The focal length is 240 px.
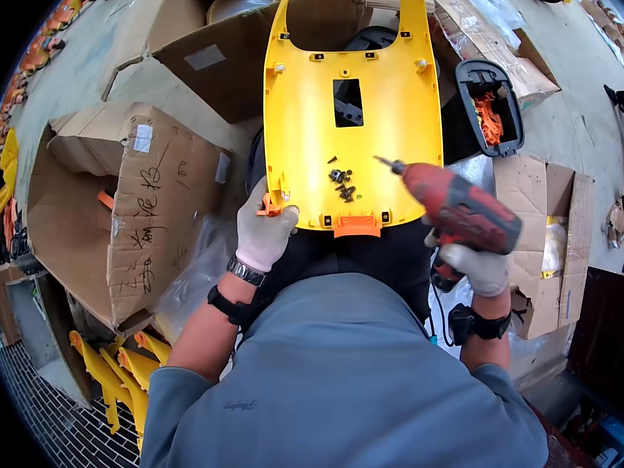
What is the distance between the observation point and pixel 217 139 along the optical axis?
2.751 ft

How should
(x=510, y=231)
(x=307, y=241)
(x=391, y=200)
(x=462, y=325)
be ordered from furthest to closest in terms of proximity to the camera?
(x=307, y=241)
(x=391, y=200)
(x=462, y=325)
(x=510, y=231)

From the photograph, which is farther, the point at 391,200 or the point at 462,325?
the point at 391,200

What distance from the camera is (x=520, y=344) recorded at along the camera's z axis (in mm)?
572

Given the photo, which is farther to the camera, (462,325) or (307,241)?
(307,241)

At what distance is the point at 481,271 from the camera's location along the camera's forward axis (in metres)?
0.217

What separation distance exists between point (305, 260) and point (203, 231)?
42.2 centimetres

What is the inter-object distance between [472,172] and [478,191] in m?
0.772

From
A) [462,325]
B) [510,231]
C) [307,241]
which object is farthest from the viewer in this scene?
[307,241]

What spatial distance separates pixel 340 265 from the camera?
40.4 centimetres

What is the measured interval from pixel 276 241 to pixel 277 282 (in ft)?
0.356

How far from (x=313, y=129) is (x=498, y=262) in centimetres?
34.2

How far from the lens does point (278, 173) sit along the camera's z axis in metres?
0.360

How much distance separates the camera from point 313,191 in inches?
15.21

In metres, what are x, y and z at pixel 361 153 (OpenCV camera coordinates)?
(0.082, -0.137, 0.385)

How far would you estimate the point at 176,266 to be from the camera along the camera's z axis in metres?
0.590

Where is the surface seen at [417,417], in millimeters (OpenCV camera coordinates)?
(78, 146, 133)

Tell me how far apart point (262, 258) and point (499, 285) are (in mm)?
313

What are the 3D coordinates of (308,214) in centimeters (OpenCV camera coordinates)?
(-0.6, -3.2, 38.3)

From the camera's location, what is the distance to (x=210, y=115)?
0.821 meters

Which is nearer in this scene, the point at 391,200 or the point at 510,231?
the point at 510,231

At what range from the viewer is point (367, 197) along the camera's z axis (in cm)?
38.6

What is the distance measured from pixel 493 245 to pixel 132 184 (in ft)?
1.979
